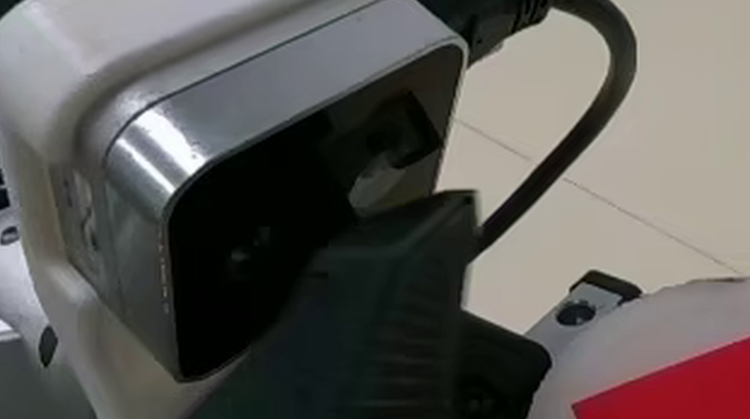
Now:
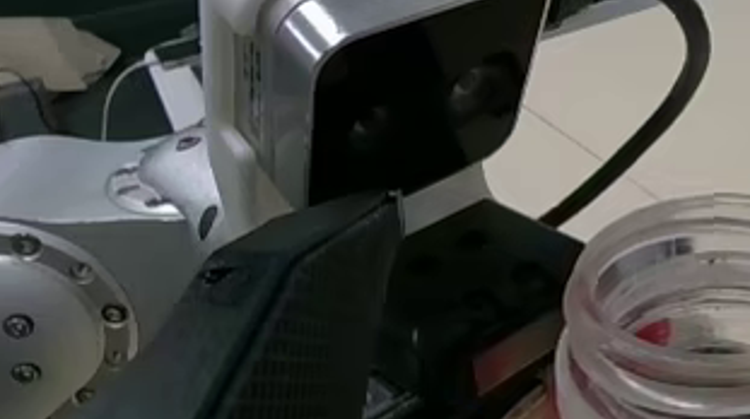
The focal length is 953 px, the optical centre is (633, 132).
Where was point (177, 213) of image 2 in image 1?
[9, 330]
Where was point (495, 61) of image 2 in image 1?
moved
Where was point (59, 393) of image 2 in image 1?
out of view
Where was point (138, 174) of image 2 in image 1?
out of view
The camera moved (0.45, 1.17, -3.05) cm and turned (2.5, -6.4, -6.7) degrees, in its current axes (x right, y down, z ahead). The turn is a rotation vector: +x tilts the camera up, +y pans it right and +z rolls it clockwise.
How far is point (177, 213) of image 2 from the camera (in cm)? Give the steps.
Match in image 1: (9, 330)
Lens distortion: too large to triangulate
Depth by eye ≈ 21.6 cm
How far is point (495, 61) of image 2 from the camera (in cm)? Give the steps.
Match in image 1: it moved, so can't triangulate
Depth by eye ≈ 15.2 cm
